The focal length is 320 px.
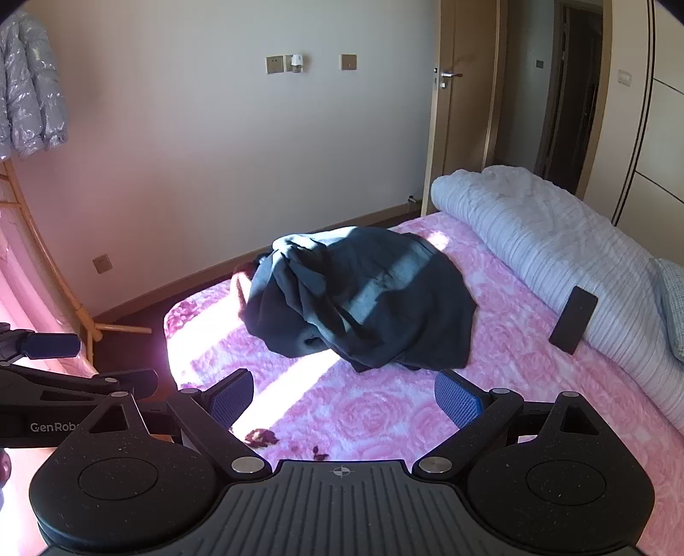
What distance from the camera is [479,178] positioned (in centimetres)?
99.1

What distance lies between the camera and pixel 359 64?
133.5 cm

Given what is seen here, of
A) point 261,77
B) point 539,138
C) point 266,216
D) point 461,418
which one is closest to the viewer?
point 461,418

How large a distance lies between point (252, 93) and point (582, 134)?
3712 millimetres

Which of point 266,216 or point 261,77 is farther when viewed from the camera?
point 266,216

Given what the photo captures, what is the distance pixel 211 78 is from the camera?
1044 mm

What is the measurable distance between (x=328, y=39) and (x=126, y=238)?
135.4 centimetres

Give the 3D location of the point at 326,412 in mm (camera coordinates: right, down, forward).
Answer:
(-29, 204, 525)

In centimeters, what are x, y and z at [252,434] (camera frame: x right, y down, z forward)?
(-15.2, 23.4, 48.3)

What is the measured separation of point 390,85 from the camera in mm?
1492

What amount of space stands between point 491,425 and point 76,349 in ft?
0.90

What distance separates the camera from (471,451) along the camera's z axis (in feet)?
0.20

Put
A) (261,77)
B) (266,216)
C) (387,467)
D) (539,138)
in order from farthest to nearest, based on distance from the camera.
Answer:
(539,138)
(266,216)
(261,77)
(387,467)

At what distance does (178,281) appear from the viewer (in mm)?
1519

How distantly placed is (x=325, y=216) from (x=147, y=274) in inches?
41.23

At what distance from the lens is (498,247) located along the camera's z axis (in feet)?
2.74

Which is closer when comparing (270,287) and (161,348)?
(270,287)

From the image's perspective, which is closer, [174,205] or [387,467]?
[387,467]

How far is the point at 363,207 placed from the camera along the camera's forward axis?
1934 mm

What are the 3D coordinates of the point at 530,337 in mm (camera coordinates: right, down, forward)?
(441, 100, 658)

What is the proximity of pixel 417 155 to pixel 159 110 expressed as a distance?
1.55 meters

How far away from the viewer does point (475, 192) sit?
91.6cm

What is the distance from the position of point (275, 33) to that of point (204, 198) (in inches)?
33.63
